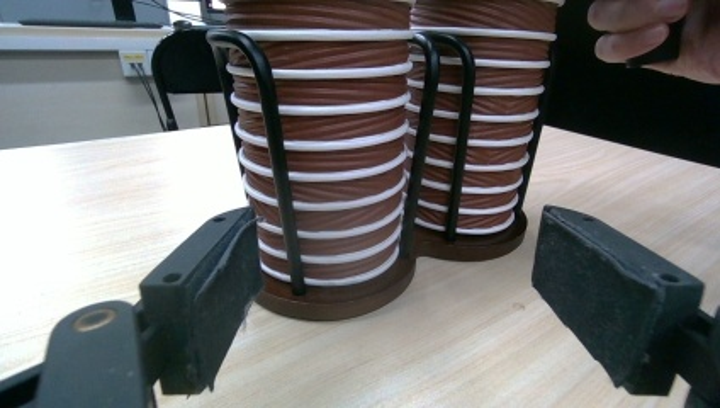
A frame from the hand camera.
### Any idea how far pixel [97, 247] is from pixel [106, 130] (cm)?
Approximately 129.9 cm.

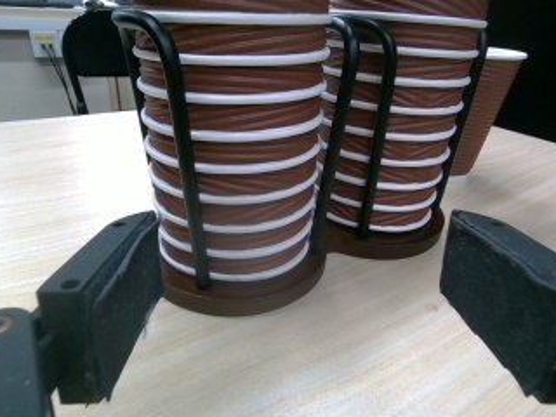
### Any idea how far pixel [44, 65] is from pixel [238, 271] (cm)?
Approximately 141.2 cm.

